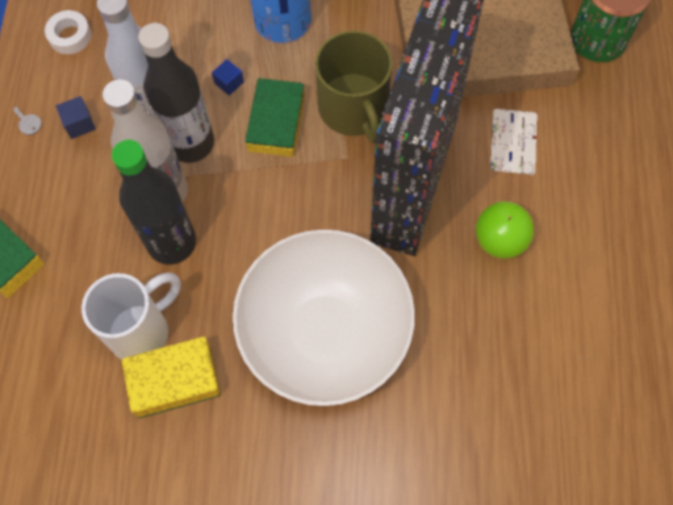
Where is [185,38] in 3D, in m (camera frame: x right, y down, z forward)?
(-0.198, -0.281, 1.166)

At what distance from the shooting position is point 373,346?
1009mm

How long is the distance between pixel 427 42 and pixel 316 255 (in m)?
0.30

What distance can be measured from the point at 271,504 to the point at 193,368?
16.4 cm

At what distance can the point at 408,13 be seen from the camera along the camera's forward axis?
3.703 ft

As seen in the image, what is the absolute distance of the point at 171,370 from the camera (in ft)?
3.20

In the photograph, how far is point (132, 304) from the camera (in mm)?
1025

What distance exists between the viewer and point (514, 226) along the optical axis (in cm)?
100.4

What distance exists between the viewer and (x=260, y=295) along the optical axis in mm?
1014

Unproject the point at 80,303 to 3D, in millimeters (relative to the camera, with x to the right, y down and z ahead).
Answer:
(-295, 58, 1042)

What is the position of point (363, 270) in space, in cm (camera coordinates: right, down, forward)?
(3.1, 2.0, 102.5)

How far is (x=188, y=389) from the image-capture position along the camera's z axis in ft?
3.17

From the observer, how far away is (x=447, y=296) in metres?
1.04

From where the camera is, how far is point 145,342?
965 mm
